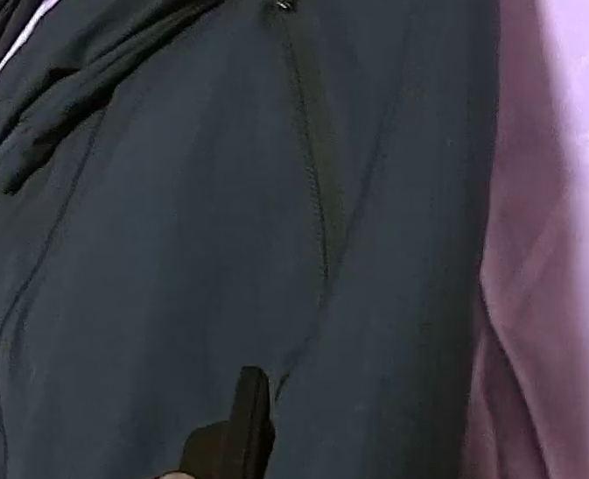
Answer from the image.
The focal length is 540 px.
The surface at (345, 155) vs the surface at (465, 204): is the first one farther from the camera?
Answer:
yes
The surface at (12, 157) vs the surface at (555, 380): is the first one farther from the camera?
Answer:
yes
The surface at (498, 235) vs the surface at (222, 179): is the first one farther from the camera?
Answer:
no
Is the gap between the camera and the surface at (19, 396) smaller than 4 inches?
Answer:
no
